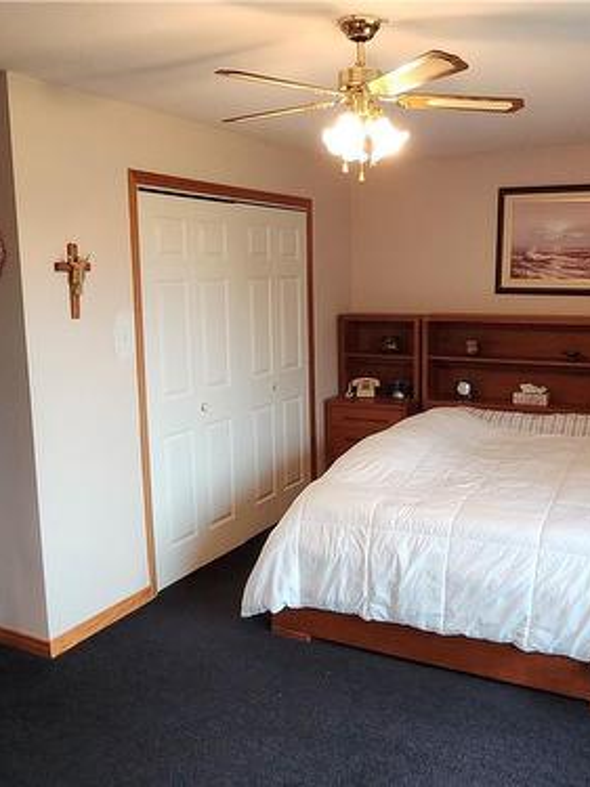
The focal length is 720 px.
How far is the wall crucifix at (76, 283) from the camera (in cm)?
295.9
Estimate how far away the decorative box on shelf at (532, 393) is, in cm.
459.8
